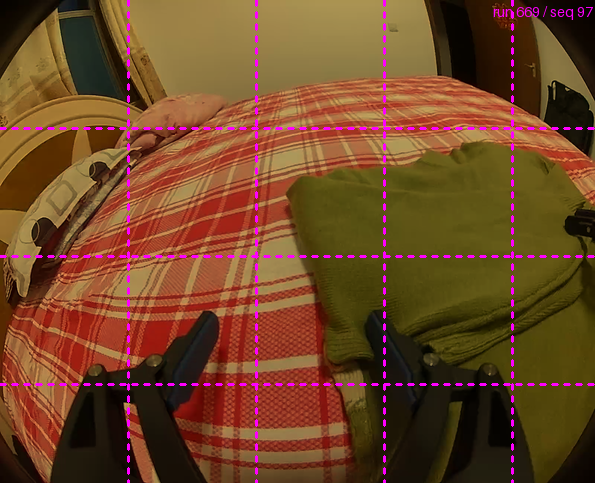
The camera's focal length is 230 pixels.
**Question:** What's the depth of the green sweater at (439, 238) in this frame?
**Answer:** 13.5 centimetres

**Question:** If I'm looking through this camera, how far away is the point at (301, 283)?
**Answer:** 15.2 centimetres

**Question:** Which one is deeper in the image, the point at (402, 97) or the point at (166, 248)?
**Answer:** The point at (402, 97)

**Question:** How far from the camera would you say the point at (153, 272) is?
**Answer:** 20.3 centimetres

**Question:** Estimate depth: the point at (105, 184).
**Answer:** 49.6 centimetres

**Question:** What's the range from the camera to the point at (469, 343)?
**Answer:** 8.0 centimetres

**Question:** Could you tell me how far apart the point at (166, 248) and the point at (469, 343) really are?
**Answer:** 27.7 centimetres

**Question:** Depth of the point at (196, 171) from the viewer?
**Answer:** 35.7 centimetres

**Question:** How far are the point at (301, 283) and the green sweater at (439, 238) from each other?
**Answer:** 10.3 centimetres

